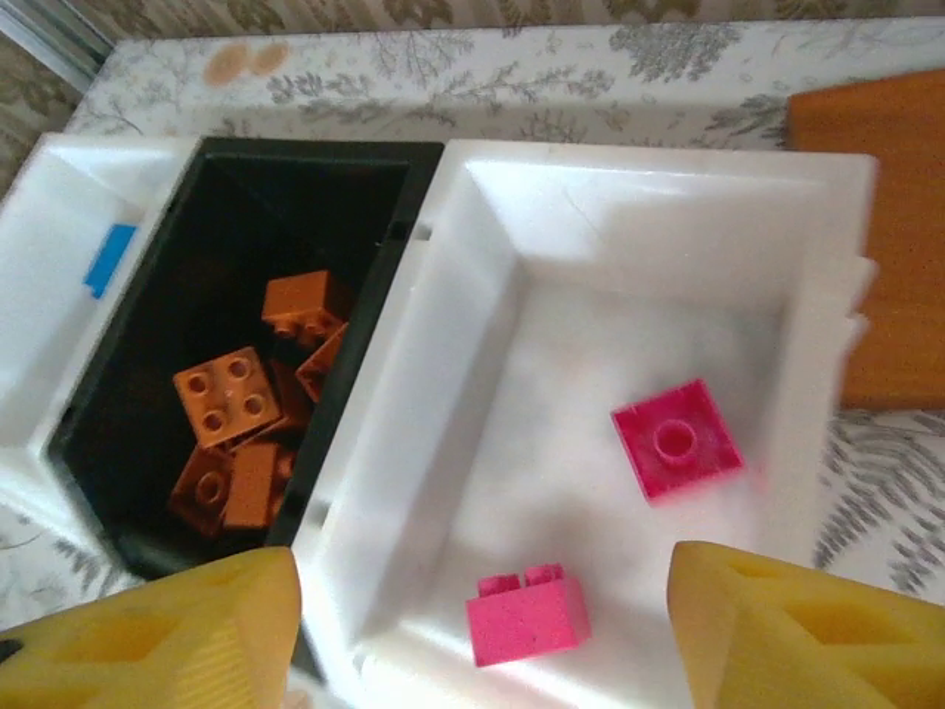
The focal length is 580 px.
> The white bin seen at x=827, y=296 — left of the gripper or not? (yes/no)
No
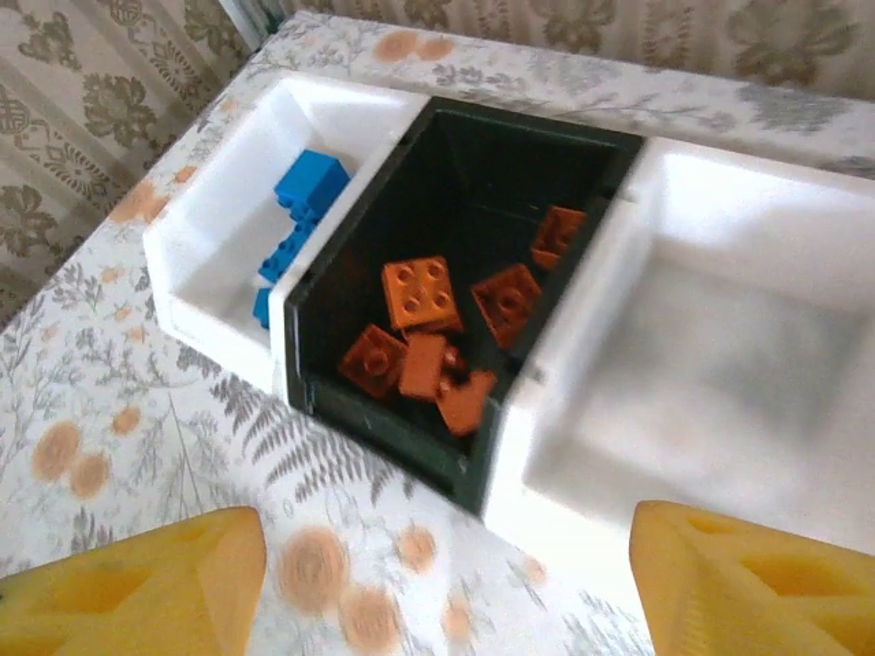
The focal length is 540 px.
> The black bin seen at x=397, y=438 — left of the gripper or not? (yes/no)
Yes
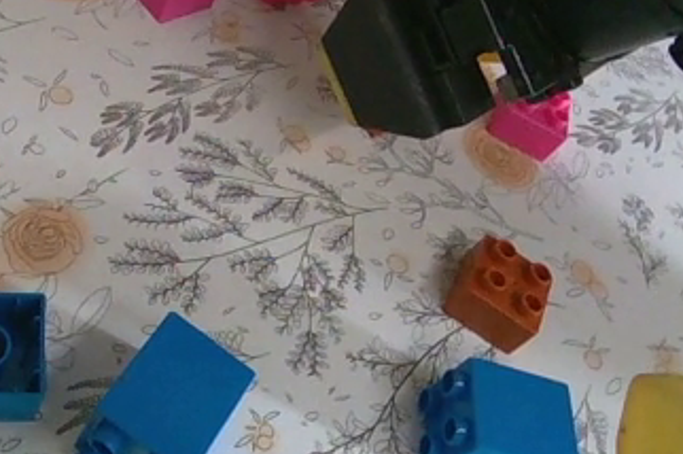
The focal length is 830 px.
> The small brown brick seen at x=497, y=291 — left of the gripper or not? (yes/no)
No
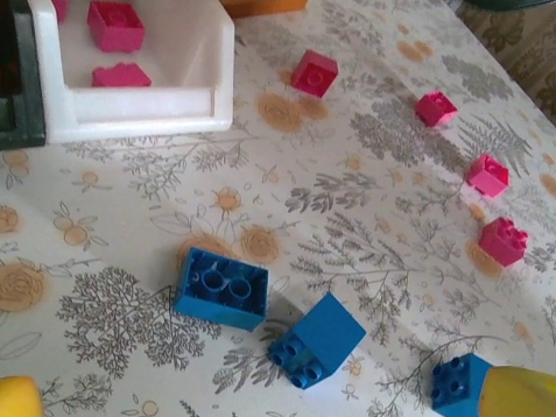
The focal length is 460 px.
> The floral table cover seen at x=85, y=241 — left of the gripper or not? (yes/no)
Yes
